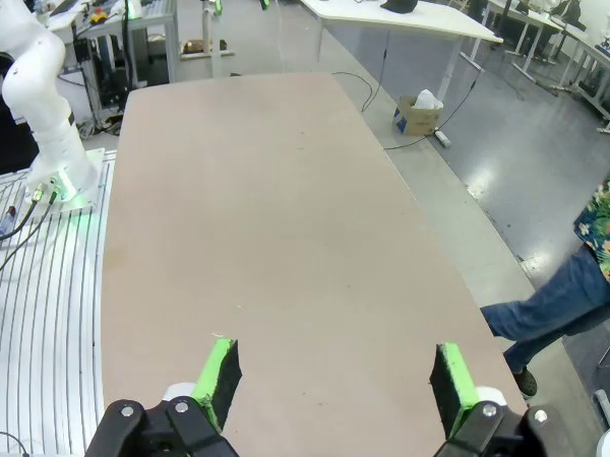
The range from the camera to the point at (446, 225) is 1.967 m.
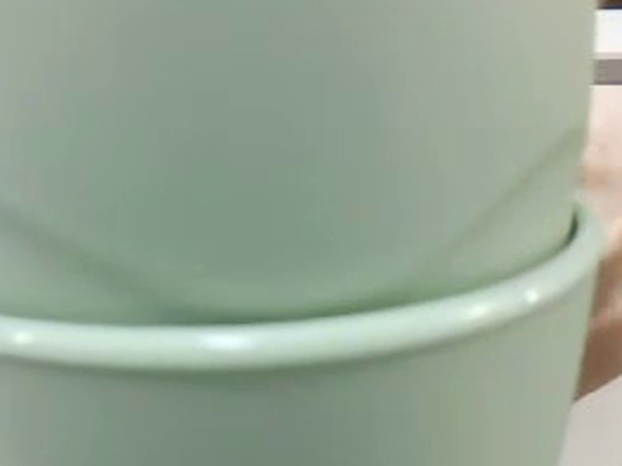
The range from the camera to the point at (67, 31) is 0.055 m.
